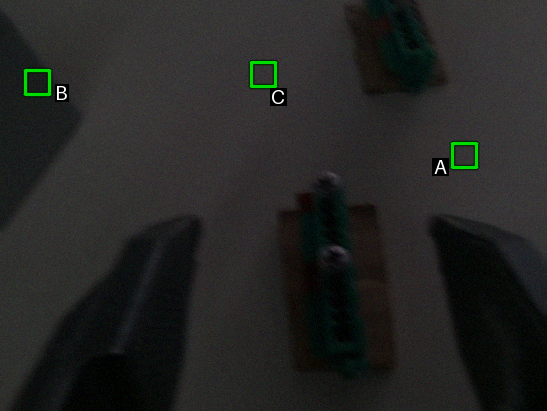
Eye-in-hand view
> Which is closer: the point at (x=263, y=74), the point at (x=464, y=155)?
the point at (x=464, y=155)
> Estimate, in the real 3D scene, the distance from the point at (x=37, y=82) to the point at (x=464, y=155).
12.8 centimeters
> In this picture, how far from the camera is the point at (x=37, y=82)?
13.7 centimeters
